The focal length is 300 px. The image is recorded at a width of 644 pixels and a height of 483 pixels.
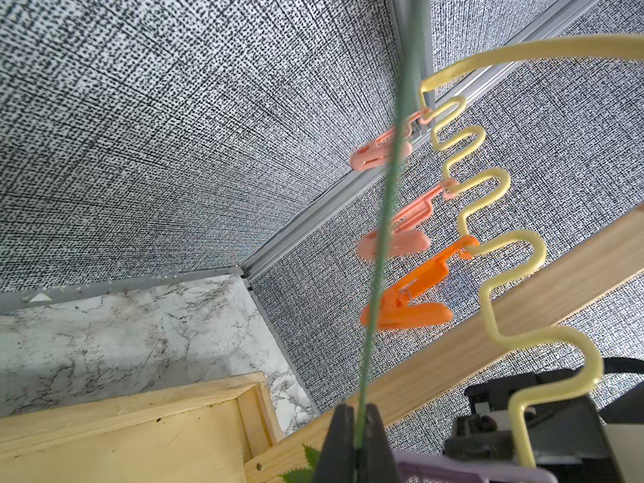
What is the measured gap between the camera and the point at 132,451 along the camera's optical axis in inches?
12.57

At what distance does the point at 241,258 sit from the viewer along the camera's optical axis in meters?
0.656

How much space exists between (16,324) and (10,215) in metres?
0.103

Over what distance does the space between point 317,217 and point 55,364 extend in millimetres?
440

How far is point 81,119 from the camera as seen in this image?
24.9 centimetres

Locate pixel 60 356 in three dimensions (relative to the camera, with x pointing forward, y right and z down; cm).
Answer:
(32.6, -25.8, 10.8)

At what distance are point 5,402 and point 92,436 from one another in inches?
2.81

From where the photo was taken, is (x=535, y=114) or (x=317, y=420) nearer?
(x=317, y=420)

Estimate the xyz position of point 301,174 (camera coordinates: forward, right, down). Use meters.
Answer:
(0.513, -0.031, -0.105)

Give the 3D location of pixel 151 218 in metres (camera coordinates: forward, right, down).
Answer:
(0.389, -0.204, -0.026)

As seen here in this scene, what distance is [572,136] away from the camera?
0.498 metres

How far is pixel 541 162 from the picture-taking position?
0.515m

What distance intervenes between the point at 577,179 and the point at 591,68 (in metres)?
0.182

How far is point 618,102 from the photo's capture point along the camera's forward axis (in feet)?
1.558

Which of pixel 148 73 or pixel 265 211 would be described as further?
pixel 265 211

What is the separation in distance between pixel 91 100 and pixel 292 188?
31.8 cm

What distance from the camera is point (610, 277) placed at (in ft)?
0.832

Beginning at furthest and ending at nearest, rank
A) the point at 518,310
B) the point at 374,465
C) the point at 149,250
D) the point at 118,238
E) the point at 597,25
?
the point at 597,25
the point at 149,250
the point at 118,238
the point at 518,310
the point at 374,465

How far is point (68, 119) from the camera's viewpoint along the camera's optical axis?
244mm

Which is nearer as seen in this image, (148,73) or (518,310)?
(148,73)

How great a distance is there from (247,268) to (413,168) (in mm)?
408

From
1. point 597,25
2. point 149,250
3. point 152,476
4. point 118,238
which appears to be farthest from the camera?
point 597,25

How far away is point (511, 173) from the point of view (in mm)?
533
